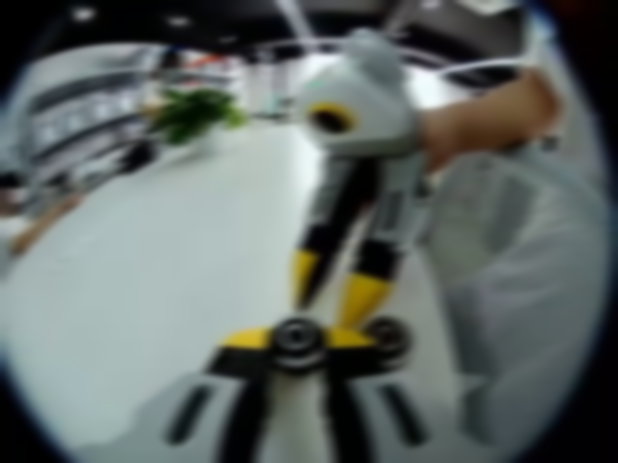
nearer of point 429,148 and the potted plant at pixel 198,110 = point 429,148
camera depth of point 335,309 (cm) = 16.3
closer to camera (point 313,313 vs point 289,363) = point 289,363
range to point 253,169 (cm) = 48.2
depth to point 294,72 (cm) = 423.4
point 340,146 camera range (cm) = 13.3
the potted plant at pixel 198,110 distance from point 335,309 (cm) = 74.8
